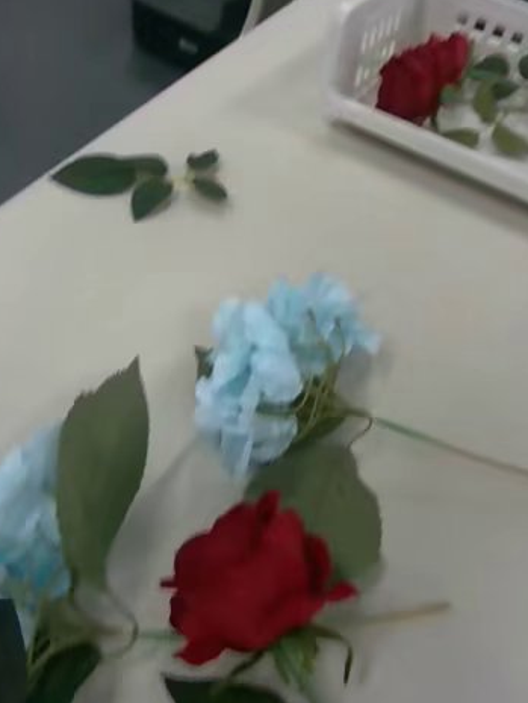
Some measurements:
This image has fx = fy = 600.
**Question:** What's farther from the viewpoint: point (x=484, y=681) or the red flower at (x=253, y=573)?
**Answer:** point (x=484, y=681)

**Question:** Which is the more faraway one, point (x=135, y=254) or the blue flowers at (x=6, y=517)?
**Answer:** point (x=135, y=254)

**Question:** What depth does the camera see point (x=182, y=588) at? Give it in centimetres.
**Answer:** 27

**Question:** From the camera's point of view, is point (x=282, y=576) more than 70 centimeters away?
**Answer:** no

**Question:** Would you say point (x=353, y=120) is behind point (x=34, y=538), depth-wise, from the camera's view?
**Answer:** yes

